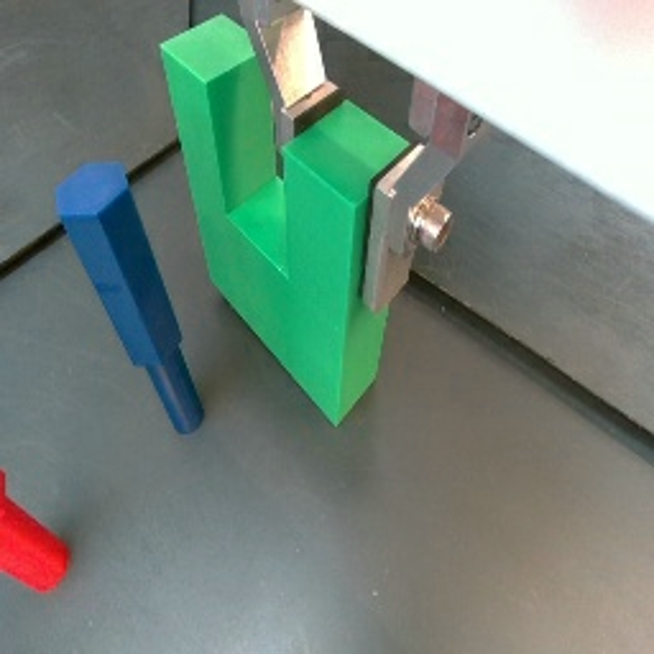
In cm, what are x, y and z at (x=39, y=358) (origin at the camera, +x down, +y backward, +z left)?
(1.2, -21.6, 15.3)

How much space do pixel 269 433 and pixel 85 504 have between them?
0.084m

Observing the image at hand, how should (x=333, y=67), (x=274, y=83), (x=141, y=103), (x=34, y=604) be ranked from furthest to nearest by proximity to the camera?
1. (x=141, y=103)
2. (x=333, y=67)
3. (x=34, y=604)
4. (x=274, y=83)

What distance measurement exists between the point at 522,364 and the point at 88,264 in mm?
195

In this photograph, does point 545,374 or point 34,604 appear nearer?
point 34,604

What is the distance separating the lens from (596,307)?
0.182 meters

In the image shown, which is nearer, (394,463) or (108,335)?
(394,463)

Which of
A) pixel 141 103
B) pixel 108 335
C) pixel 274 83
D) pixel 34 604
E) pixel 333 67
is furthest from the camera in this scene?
pixel 141 103

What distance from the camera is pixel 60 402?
20.2 centimetres

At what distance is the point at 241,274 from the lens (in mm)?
204

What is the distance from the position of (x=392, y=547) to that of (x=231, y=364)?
10.4 cm

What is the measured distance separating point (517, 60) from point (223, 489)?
0.160 m

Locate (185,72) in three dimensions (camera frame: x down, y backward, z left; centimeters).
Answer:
(-7.7, -15.9, 5.4)

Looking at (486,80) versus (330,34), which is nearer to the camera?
(486,80)

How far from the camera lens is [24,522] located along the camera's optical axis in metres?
0.141

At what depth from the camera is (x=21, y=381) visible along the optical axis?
0.686ft

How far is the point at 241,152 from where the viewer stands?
0.585 ft

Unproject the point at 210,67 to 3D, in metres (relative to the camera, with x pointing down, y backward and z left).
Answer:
(-0.077, -0.156, 0.043)

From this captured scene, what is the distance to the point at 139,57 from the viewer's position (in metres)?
0.294

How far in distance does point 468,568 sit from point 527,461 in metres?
0.048

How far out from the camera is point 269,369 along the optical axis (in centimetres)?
20.8

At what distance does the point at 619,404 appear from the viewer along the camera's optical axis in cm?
17.7

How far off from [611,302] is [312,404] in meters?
0.142
